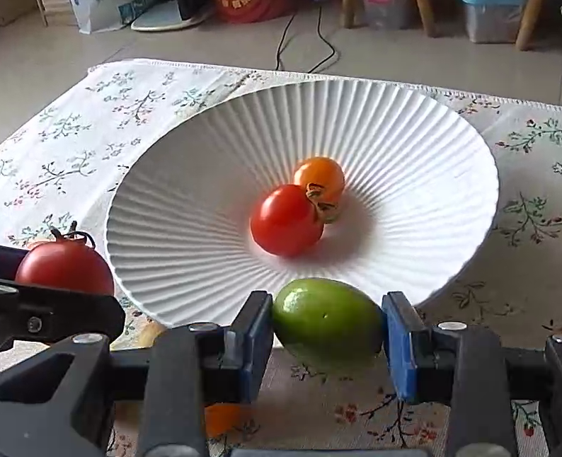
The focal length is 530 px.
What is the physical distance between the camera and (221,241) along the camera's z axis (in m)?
0.29

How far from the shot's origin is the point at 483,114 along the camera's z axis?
0.35 m

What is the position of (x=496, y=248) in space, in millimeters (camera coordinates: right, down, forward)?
(118, 13, 275)

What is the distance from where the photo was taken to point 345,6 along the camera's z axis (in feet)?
4.00

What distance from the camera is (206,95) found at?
0.44m

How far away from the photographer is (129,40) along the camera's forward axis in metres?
1.45

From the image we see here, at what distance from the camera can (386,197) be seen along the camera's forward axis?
291mm

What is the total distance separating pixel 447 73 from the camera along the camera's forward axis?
1.04 metres

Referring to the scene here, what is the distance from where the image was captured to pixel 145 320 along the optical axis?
279mm

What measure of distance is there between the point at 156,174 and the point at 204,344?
8.65 inches

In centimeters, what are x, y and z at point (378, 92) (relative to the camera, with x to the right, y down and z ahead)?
(6.2, -8.8, 32.9)

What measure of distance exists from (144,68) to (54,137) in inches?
4.85

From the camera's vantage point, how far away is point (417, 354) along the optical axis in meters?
0.10

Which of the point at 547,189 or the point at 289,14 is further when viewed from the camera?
the point at 289,14

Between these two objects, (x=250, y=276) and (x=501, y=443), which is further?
(x=250, y=276)

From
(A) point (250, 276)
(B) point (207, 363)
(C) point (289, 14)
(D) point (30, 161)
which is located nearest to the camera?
(B) point (207, 363)

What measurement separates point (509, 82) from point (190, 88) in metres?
0.79

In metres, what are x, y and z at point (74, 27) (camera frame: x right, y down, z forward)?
(-0.741, -0.686, 1.662)

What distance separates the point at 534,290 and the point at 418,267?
74 mm

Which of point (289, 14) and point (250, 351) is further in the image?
point (289, 14)

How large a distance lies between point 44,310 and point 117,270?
3.78 inches

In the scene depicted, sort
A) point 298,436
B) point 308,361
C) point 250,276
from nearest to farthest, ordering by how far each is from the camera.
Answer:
point 308,361
point 298,436
point 250,276

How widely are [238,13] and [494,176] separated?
1.27m
